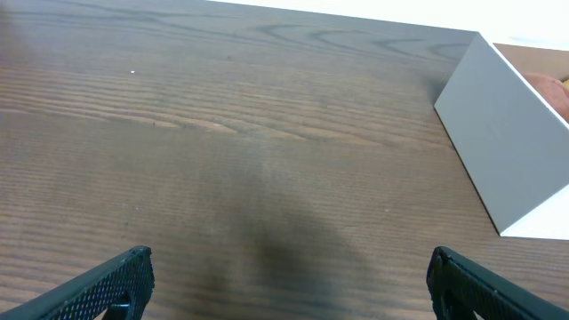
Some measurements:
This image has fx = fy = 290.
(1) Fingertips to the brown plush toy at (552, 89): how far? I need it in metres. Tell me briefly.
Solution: The distance separating the brown plush toy at (552, 89) from the fingertips is 0.299m.
